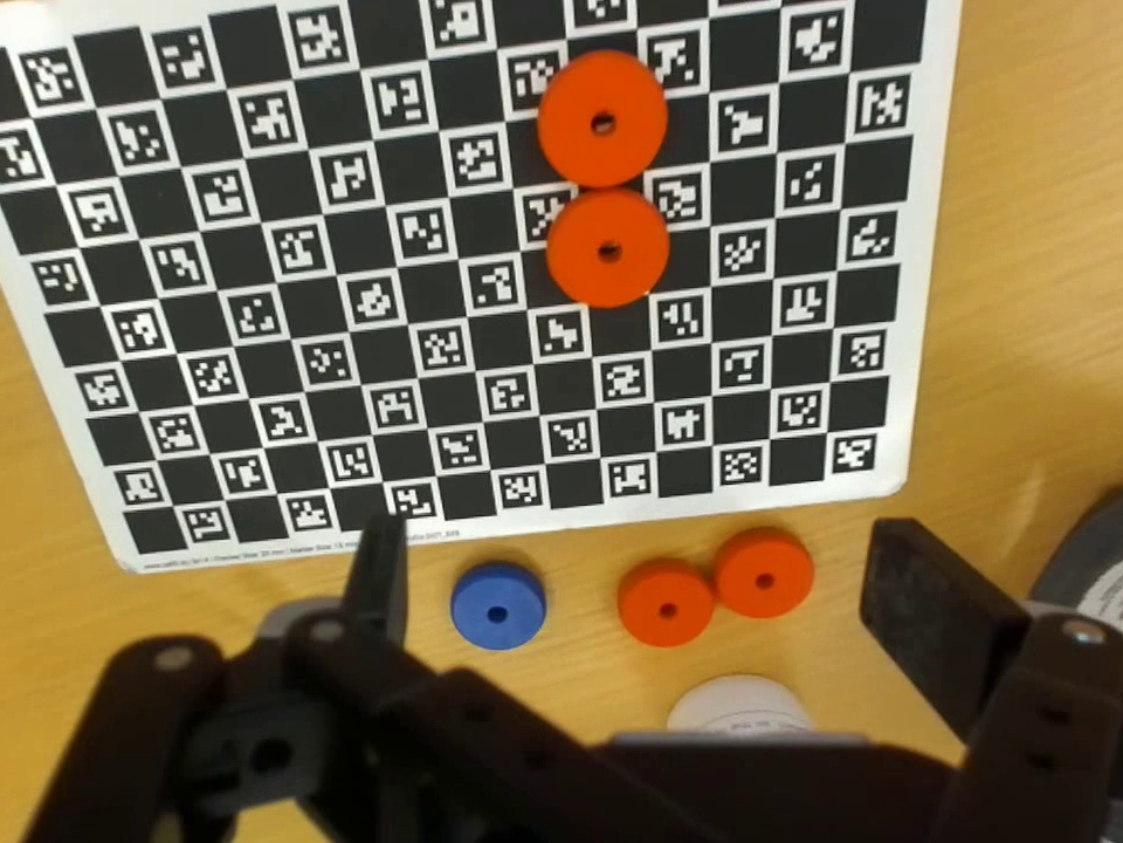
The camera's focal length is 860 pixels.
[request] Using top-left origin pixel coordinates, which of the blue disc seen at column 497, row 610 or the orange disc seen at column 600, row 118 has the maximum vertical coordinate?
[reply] the blue disc
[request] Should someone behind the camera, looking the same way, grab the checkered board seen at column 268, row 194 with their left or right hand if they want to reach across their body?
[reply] right
